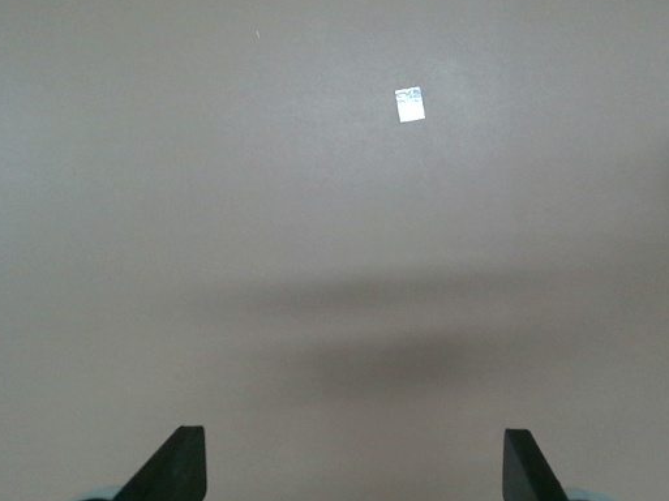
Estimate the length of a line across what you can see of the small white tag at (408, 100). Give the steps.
Actual span ≈ 3.0 cm
Opposite edges: (407, 89), (412, 120)
Span in pixels = √((412 - 407)² + (120 - 89)²) = 31 px
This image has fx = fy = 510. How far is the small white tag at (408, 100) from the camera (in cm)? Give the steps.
Distance = focal length · actual span / span in pixels = 510 · 3.0 / 31 = 49.4 cm
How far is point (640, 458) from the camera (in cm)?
53.1
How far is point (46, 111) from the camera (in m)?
0.494
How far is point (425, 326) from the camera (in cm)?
51.6
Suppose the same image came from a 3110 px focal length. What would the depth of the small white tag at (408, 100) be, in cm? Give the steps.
Distance = focal length · actual span / span in pixels = 3110 · 3.0 / 31 = 301.0 cm
